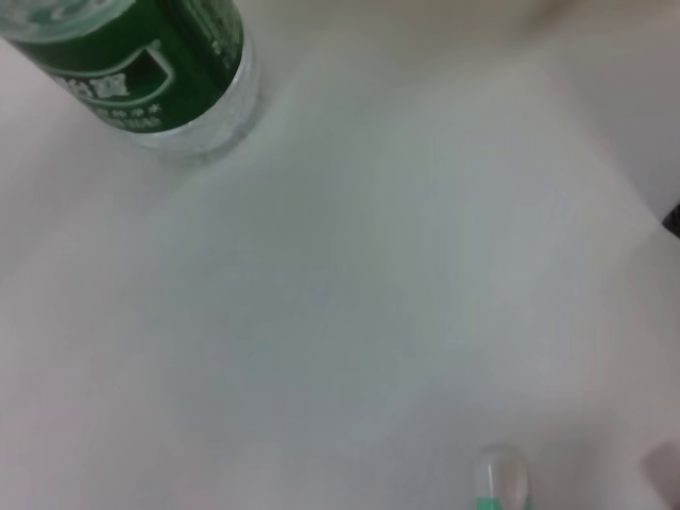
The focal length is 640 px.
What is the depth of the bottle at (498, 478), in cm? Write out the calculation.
Actual size ≈ 1.5 cm
Edge pixels: (475, 478), (528, 478)
Size in the image = 528 - 475 = 53 px
Depth = focal length · actual size / size in the image = 640 · 1.5 / 53 = 18.1 cm
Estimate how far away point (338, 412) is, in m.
0.21
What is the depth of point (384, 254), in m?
0.22
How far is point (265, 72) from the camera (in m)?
0.24
